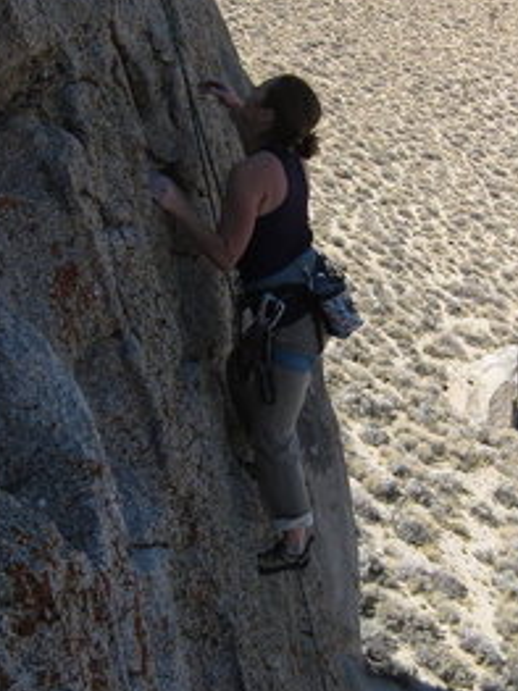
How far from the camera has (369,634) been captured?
13.1 meters

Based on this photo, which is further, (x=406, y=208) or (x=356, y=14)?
(x=356, y=14)

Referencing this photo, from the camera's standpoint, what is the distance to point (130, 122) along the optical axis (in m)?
4.86

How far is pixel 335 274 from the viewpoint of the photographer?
5239 millimetres

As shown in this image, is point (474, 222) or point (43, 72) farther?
point (474, 222)

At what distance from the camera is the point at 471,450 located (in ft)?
56.6

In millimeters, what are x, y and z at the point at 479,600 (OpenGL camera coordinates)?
(2626, -3034, -14335)

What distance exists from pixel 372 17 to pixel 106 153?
3183 centimetres

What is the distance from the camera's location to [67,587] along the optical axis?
3305 mm

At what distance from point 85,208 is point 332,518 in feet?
11.2

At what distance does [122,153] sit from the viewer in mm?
4706

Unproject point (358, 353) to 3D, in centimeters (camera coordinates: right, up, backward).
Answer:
(156, -12, -1897)

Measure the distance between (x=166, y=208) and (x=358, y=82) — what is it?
86.9ft

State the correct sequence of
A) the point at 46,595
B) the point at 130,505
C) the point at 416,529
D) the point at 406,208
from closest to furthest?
the point at 46,595, the point at 130,505, the point at 416,529, the point at 406,208

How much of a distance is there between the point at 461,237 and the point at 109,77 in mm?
20270

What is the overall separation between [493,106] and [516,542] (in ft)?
60.7

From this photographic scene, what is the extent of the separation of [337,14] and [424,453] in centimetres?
2041

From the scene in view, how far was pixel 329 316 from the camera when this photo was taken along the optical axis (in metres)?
5.21

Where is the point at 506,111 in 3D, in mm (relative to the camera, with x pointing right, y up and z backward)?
(6432, 6086, -31546)

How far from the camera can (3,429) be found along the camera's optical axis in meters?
3.42

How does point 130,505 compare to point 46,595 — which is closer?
point 46,595

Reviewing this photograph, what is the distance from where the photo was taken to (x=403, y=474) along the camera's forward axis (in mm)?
16137

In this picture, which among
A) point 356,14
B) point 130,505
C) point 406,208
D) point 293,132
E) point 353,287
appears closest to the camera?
point 130,505
